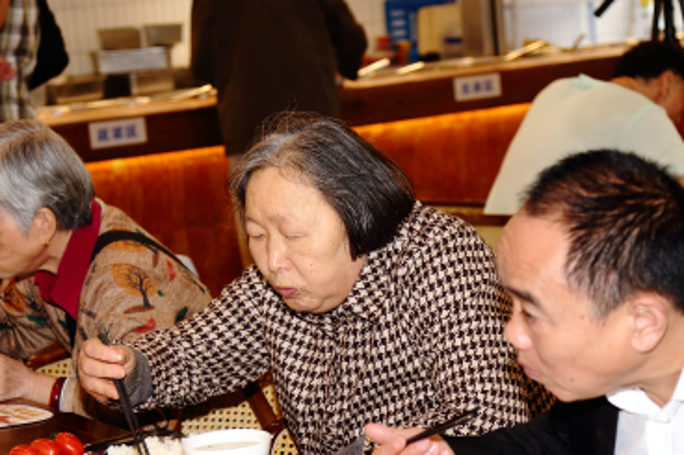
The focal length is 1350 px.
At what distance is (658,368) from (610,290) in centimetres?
15

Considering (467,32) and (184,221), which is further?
(467,32)

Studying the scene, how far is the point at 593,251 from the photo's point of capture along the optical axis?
4.59 feet

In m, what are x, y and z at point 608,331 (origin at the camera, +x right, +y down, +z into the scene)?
(0.28, 0.11, 1.43)

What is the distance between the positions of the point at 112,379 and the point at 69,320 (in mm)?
561

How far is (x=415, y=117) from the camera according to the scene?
6158 mm

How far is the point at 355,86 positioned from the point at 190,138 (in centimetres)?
82

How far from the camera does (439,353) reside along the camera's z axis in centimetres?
209

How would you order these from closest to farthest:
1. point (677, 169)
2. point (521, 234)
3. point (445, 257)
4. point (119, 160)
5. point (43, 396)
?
point (521, 234), point (445, 257), point (43, 396), point (677, 169), point (119, 160)

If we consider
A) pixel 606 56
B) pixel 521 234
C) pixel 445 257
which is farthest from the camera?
pixel 606 56

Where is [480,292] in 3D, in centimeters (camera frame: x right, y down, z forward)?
(22, 10, 211)

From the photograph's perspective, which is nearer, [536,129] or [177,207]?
[536,129]

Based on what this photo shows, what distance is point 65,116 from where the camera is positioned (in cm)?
538

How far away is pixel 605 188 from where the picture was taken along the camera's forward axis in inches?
55.7

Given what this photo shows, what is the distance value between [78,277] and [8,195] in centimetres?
21

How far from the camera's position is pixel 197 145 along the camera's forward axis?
5.63m

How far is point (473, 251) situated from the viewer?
216 cm

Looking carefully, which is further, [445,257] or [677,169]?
[677,169]

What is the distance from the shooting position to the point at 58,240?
2688mm

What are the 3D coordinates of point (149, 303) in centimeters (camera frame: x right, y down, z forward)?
(-37, 15, 259)

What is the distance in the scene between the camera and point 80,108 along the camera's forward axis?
567cm

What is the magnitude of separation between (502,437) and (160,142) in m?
3.89

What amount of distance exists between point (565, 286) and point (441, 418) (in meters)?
0.67
